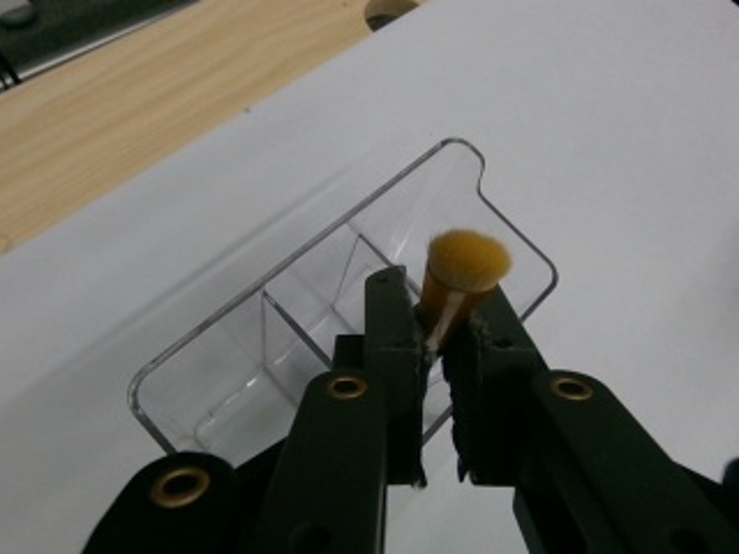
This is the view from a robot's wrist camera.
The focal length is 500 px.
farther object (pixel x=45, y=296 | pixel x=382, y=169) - pixel x=382, y=169
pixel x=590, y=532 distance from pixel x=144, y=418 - 10.1 centimetres
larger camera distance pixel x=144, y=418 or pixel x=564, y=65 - pixel x=564, y=65
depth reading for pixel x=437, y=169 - 17.4 centimetres
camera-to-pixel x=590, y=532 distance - 5.3 centimetres
